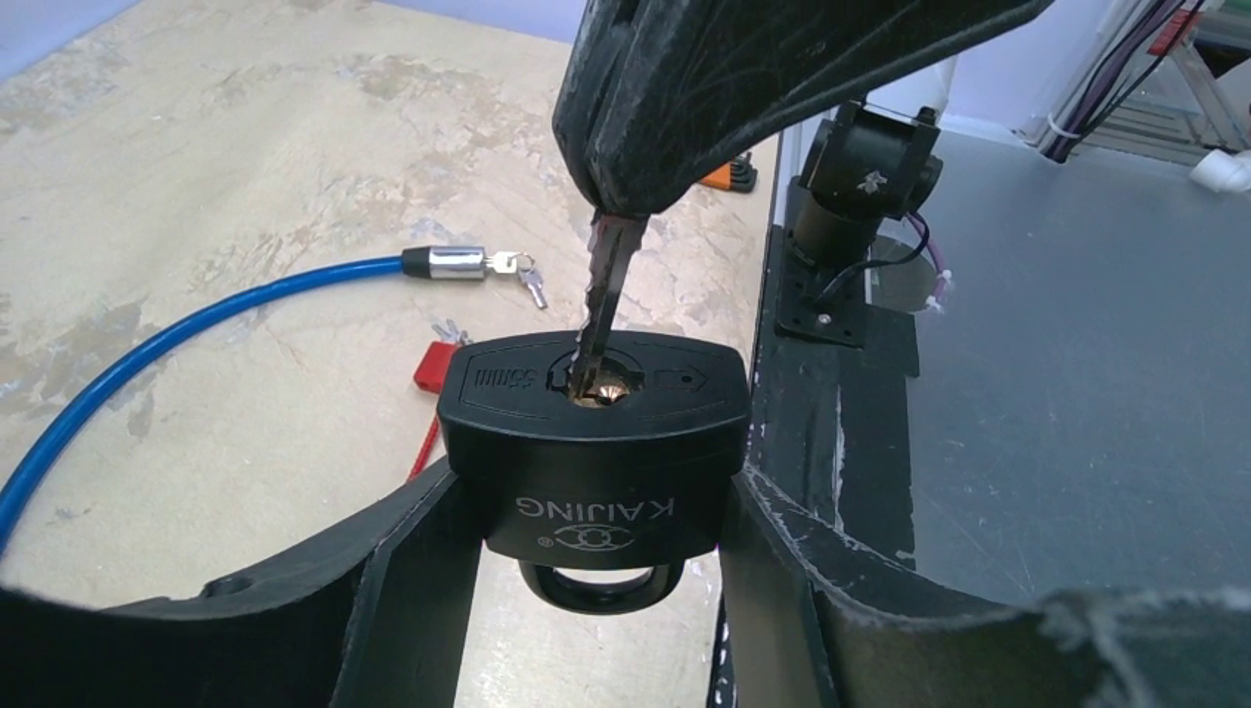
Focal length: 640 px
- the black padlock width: 5 cm
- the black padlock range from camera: 11 cm
